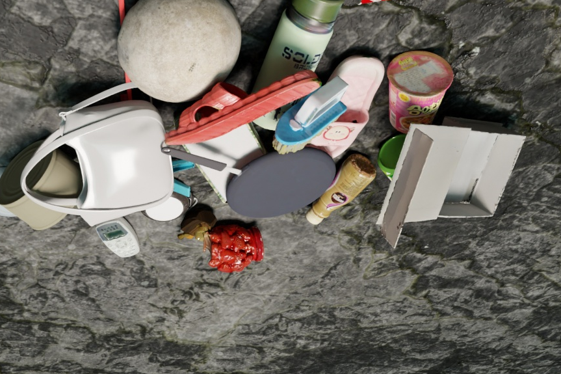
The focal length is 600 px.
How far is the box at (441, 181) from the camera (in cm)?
96.3
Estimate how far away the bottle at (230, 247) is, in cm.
117.6
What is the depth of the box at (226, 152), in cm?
100.7
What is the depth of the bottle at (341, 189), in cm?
110.9
